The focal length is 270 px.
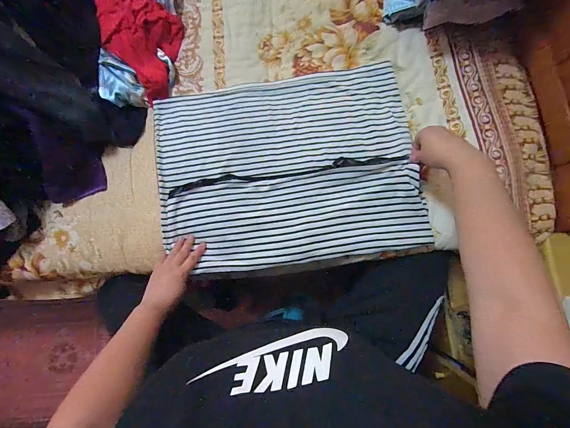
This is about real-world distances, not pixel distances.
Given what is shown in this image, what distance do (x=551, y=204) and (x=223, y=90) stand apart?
0.69 meters

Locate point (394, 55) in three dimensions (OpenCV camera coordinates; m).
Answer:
(0.233, -0.340, 0.583)

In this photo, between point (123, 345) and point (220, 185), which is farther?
point (220, 185)

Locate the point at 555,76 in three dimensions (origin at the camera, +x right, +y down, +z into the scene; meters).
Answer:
(0.492, -0.250, 0.497)

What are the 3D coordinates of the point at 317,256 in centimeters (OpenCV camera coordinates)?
(6.7, 8.6, 55.6)

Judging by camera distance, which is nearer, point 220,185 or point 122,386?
point 122,386

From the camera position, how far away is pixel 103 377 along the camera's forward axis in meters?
0.35

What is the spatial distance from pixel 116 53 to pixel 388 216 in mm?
657

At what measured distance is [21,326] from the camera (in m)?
1.03

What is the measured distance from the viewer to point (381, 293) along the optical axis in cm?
51.2

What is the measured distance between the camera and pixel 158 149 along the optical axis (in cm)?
58.0

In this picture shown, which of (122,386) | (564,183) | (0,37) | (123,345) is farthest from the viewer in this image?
(564,183)

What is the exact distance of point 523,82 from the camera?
1.771ft

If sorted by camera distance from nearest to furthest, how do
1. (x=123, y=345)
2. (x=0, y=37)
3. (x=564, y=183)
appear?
(x=123, y=345), (x=0, y=37), (x=564, y=183)

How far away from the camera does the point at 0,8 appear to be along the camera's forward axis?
0.45 metres

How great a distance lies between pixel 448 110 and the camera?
54.5 centimetres

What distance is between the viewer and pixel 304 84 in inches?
23.37

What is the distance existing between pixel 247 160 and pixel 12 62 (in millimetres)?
431

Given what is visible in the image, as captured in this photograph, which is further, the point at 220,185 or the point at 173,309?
the point at 220,185

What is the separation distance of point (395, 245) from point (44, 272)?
2.392 ft

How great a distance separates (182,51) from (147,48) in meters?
0.07

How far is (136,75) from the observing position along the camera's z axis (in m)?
0.59

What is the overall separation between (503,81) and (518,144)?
137mm
